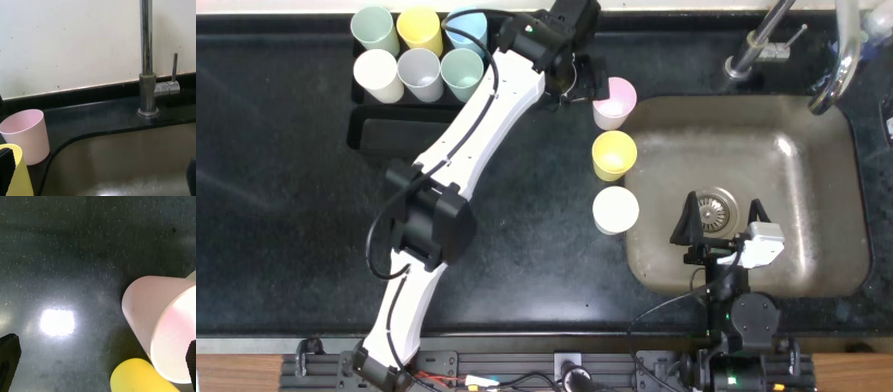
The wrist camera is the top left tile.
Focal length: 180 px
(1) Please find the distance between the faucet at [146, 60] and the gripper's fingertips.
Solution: Around 32.0 cm to the faucet at [146, 60].
